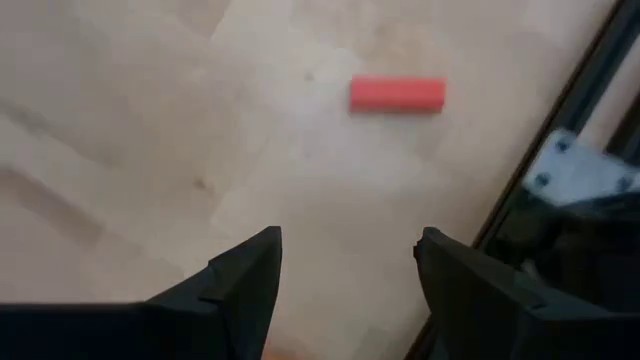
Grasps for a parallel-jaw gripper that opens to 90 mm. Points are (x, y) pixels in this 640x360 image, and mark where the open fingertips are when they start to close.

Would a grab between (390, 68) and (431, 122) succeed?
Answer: No

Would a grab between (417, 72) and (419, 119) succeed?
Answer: Yes

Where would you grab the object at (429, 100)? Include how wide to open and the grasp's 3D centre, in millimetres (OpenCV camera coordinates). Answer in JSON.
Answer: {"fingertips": [[395, 121], [399, 67]], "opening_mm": 45, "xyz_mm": [63, -74, 273]}

